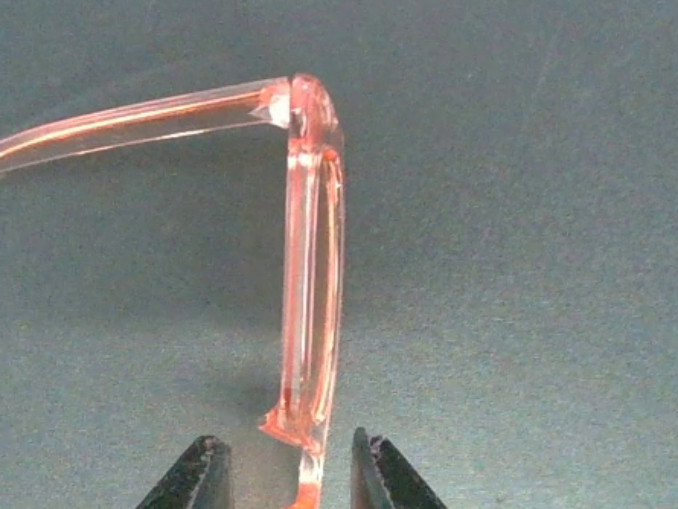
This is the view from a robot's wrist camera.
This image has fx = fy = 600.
Depth estimate for the sunglasses @ 313,256, please. [centimeters]
=> roughly 12.7 cm
If I'm looking through this camera, how far away is the spot at 431,87? [centimeters]
=> roughly 13.8 cm
Depth to the spot at 303,247, please. [centimeters]
=> roughly 12.6 cm
How far off is the spot at 163,201 from whoever took this picture? [centimeters]
=> roughly 13.5 cm
Let me know the depth of the spot at 608,425. [centimeters]
=> roughly 14.2 cm
Estimate the true distance between the spot at 163,201 and the sunglasses @ 313,256. [centimeters]
=> roughly 3.8 cm
how far the spot at 608,425 from the spot at 303,247
[centimeters]
=> roughly 8.2 cm
Depth to the spot at 520,499, please. [centimeters]
=> roughly 14.1 cm
